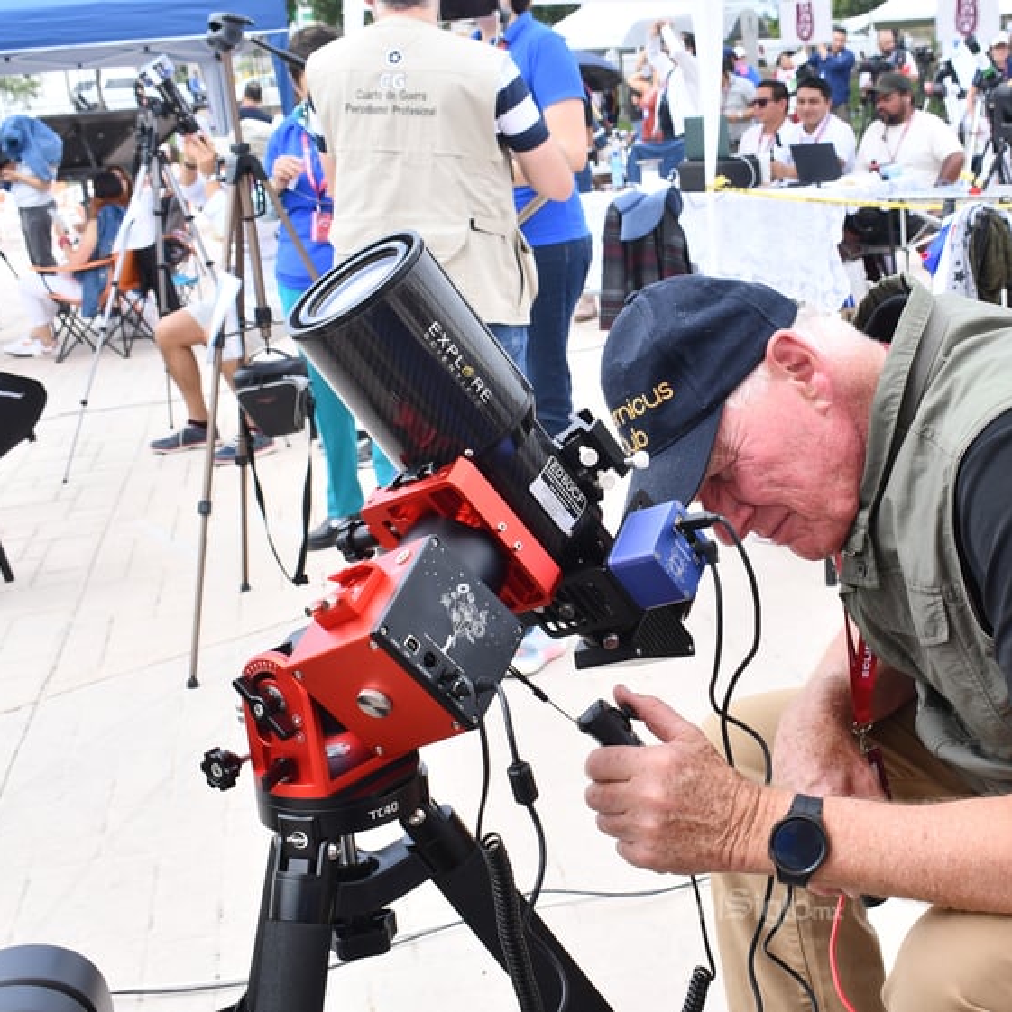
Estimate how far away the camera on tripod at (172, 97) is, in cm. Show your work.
Opposite edges: (148, 62), (185, 135)
Actual size ≈ 29.0 cm
Apparent size = √((185 - 148)² + (135 - 62)²) = 82 px
Focal length ≈ 1340 px
Depth = focal length · actual size / apparent size = 1340 · 29.0 / 82 = 473.9 cm
